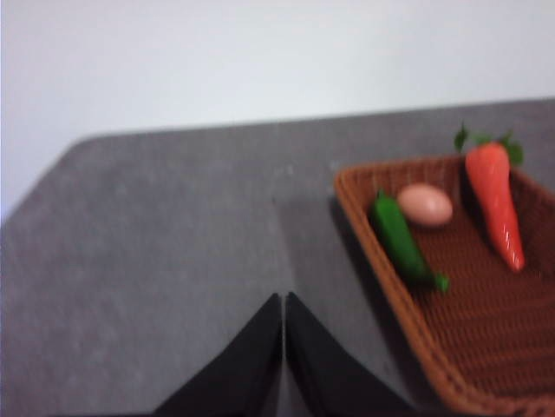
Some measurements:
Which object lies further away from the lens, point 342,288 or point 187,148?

Point 187,148.

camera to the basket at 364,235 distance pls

0.335 m.

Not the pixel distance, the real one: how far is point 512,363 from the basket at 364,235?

0.140 m.

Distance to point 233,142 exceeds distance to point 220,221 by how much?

0.195 m.

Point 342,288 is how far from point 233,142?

0.378 m.

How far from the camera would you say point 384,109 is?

0.758 m.

